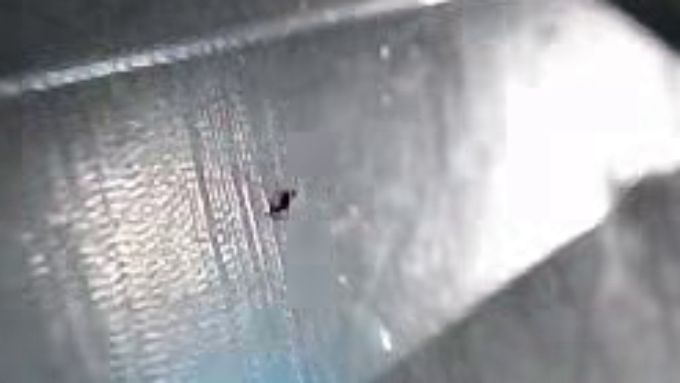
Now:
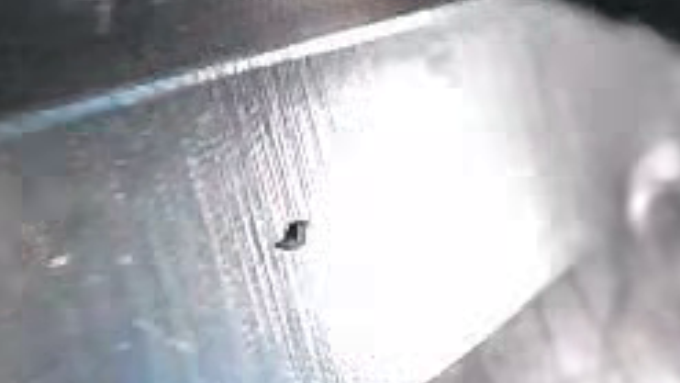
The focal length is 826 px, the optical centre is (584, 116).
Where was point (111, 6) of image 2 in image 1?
moved
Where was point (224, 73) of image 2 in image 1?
moved
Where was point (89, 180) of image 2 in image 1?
moved
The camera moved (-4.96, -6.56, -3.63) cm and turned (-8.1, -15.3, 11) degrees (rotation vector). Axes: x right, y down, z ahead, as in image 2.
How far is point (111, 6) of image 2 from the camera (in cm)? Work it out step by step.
Match in image 1: it moved, so can't triangulate
Depth ≈ 5.1 cm
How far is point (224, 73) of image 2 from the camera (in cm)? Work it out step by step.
Match in image 1: it moved, so can't triangulate
Depth ≈ 5.5 cm
